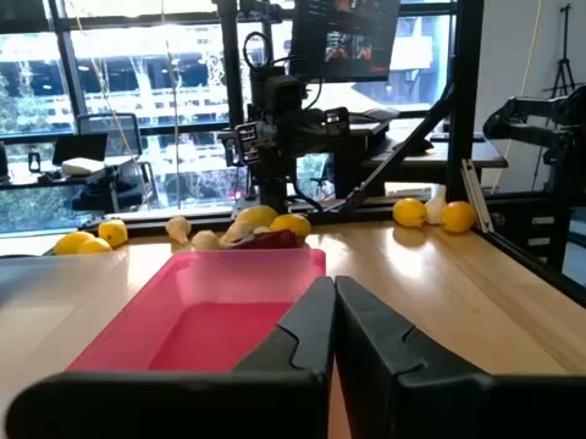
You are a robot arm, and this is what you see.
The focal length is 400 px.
How far away from the viewer does the spot at [274, 176] sit? Answer in a sentence. Answer: It's 70.1 cm away.
How far away from the viewer does the spot at [64, 167] sit? Answer in a sentence. Answer: It's 187.4 cm away.
How far away from the viewer does the spot at [421, 34] sit? Answer in a sentence. Answer: It's 323.3 cm away.
How far away from the viewer does the spot at [581, 303] sit? Answer in a sentence. Answer: It's 43.6 cm away.
How far away from the viewer does the spot at [385, 218] sit? Answer in a sentence. Answer: It's 76.7 cm away.
How far away from the viewer does the spot at [59, 307] sit? Answer in a sentence. Answer: It's 50.6 cm away.
At what distance from the camera does the spot at [297, 318] appear? Answer in a sentence. Answer: It's 7.5 cm away.
